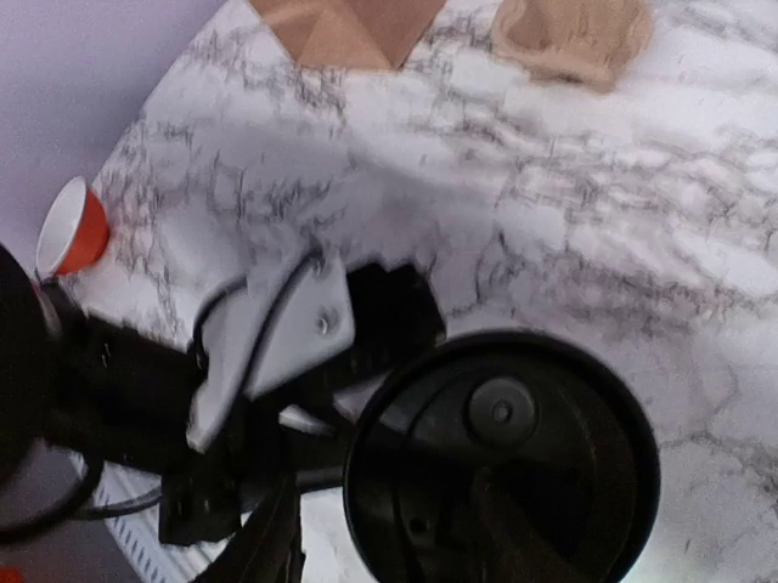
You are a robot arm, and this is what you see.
If someone blew on the lid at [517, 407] from the side facing away from the middle of the photo, which way would it drift in the image, right or left? Answer: Left
Hand placement for shoving the cup away from the gripper: left or right side of it, from the camera's view? Answer: Right
If someone blew on the lid from the side facing away from the middle of the photo, which way would it drift in the image, left or right? Answer: Left
If this were one lens of a stereo pair, which would show the larger disparity between left and right images: the lid or the cup? Answer: The lid
Comparing closeness to the camera, which of these claims is accurate: the lid is nearer or the cup is nearer? Answer: The lid is nearer
